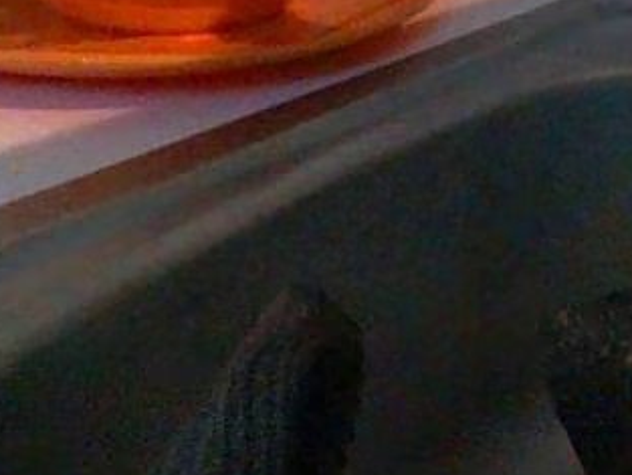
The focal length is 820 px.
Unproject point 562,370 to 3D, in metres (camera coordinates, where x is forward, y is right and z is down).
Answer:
(0.097, 0.031, 0.017)

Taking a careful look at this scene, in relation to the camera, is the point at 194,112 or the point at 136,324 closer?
the point at 136,324

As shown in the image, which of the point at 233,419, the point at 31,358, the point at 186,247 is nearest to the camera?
the point at 233,419

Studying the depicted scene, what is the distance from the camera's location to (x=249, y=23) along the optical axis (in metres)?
0.290

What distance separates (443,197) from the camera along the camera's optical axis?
24.6 centimetres

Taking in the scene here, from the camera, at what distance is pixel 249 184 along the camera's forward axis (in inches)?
8.16

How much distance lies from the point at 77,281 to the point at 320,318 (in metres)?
0.093

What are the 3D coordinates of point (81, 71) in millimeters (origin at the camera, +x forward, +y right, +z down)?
(249, -69, -49)

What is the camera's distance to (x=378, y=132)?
23.4 cm

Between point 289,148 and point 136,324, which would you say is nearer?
point 136,324

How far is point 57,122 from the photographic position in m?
0.238

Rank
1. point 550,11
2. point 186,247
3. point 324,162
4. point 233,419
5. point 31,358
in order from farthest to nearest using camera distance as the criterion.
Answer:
point 550,11
point 324,162
point 186,247
point 31,358
point 233,419

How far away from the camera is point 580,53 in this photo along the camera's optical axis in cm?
28.5

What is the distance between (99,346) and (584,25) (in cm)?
22.6

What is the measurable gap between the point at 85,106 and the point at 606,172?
0.563ft

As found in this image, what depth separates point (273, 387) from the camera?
0.254ft

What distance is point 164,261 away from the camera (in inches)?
7.23

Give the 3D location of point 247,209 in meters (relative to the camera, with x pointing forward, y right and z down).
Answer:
(0.201, -0.017, -0.007)

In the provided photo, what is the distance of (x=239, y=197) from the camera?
7.99 inches

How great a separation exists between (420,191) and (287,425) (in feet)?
0.567

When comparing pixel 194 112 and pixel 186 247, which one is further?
pixel 194 112

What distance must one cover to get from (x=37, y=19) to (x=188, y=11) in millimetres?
56

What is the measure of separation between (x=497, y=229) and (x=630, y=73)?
0.074m
